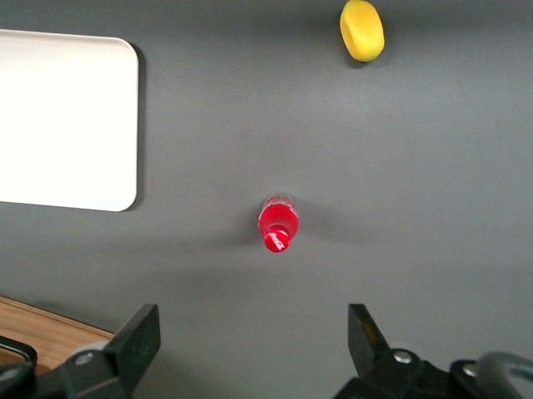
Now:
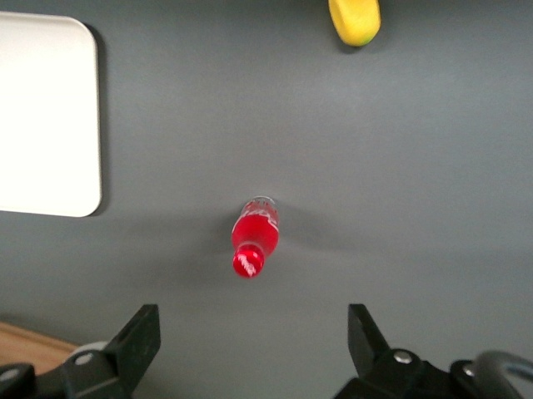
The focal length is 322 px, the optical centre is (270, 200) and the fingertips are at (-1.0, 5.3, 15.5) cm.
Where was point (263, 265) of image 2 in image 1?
[289, 244]
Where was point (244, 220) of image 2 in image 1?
[270, 208]
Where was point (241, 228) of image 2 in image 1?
[269, 213]
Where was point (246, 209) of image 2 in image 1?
[269, 202]
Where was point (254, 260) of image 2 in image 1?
[282, 238]
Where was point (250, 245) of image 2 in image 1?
[278, 225]
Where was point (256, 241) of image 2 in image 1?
[283, 223]
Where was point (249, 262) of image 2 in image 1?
[278, 239]
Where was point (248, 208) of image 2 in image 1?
[270, 201]
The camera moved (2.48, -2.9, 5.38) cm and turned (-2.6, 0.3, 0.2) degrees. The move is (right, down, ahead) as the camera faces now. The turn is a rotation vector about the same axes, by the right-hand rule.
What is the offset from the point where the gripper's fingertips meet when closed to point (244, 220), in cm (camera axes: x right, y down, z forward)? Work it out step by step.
Match in image 1: (270, 208)
Lens distortion: small
Without the rotation = (270, 208) rotated by (2.6, -0.3, -0.2) degrees = (268, 193)
Shift in y = 193 - 220 = -27 px
Pixels from centre = 193 - 200 = -7 px
Depth = (focal length · move down - pixels from centre · move ahead) / shift = (322 · (-2.9) - (-7) · 5.38) / (-27) = (-933.8 - (-37.66)) / (-27) = -896.14 / (-27) = 33.2 cm
Right of the camera = (x - centre x) · depth / focal length = (244 - 270) · 33.2 / 322 = -2.7 cm
Down from the camera = (y - centre y) · depth / focal length = (220 - 200) · 33.2 / 322 = 2.1 cm
From the fingertips = (right, down, depth) - fingertips = (-2.7, 2.1, 33.2) - (-1.0, 5.3, 15.5) = (-1.7, -3.2, 17.7) cm
Would the fingertips close on that exact spot? no
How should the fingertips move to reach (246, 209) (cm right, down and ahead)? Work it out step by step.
Match in image 1: (269, 202)
Lens distortion: small
Without the rotation = (269, 202) rotated by (2.6, -0.3, -0.2) degrees = (267, 187)
Shift in y = 187 - 209 = -22 px
Pixels from centre = 187 - 200 = -13 px
Depth = (focal length · move down - pixels from centre · move ahead) / shift = (322 · (-2.9) - (-13) · 5.38) / (-22) = (-933.8 - (-69.94)) / (-22) = -863.86 / (-22) = 39.3 cm
Right of the camera ≈ -2.8 cm
Down from the camera ≈ 1.2 cm
From the fingertips = (right, down, depth) - fingertips = (-2.8, 1.2, 39.3) - (-1.0, 5.3, 15.5) = (-1.8, -4.1, 23.8) cm
Would the fingertips close on that exact spot? no
